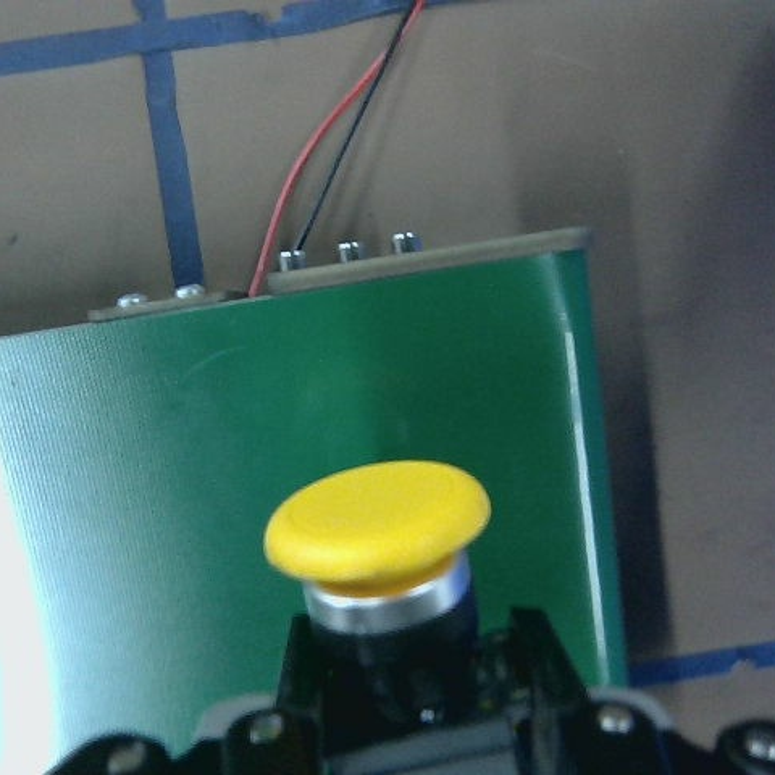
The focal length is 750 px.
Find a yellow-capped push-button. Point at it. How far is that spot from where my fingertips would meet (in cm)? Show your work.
Where the fingertips would meet: at (416, 657), depth: about 16.0 cm
Yellow-capped push-button: at (370, 532), depth: about 14.5 cm
Forward = object depth - fingertip depth = 14.5 - 16.0 = -1.5 cm
Right of the fingertips: about -1.0 cm
Down from the fingertips: about -3.0 cm
Total distance = sqrt(forward^2 + right^2 + down^2) = sqrt((-1.5)^2 + (-1.0)^2 + (-3.0)^2) = 3.5 cm
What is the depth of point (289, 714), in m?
0.11
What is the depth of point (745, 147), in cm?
25.2
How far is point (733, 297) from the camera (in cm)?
25.8
